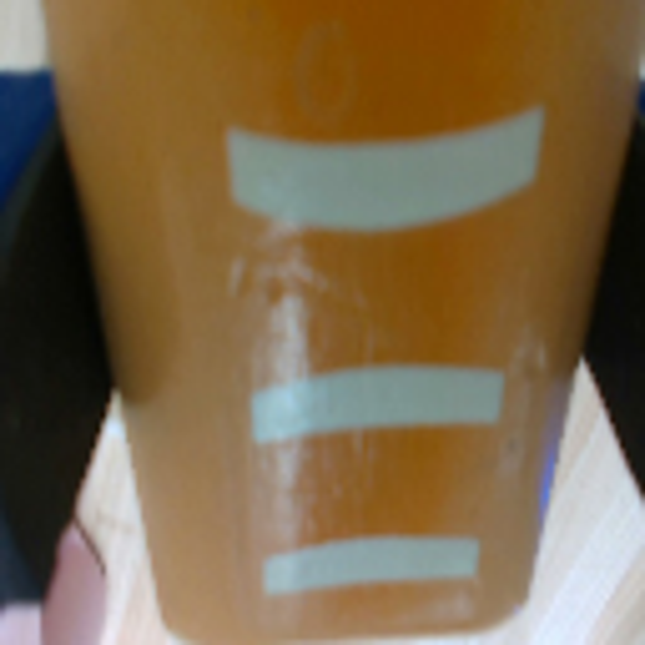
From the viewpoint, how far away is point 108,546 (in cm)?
42.0

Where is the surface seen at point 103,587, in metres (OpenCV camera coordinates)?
(-0.148, 0.134, 0.421)

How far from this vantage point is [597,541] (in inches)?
15.52

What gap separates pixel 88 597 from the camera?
400 millimetres

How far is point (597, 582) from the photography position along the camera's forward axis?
0.402 meters

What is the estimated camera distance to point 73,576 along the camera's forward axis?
15.36 inches

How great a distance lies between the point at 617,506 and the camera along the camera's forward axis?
38.6 cm

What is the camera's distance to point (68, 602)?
0.380 m

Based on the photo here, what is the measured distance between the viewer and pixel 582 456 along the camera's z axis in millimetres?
379

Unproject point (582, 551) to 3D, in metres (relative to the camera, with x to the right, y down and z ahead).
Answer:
(0.164, 0.109, 0.397)

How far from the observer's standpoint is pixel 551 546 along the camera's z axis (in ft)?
1.295

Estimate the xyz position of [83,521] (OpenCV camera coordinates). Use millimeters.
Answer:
(-159, 100, 417)
